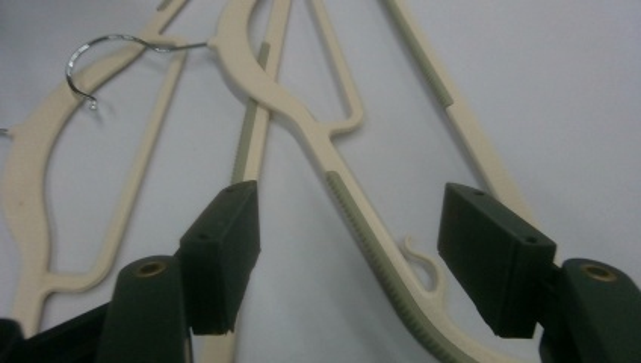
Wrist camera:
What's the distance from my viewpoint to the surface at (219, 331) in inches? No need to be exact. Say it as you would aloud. Three inches.
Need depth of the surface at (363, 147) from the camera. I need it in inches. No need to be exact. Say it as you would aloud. Seven inches.
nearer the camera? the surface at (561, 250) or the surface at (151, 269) The surface at (151, 269).
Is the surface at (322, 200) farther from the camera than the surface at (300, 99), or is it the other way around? The surface at (300, 99).
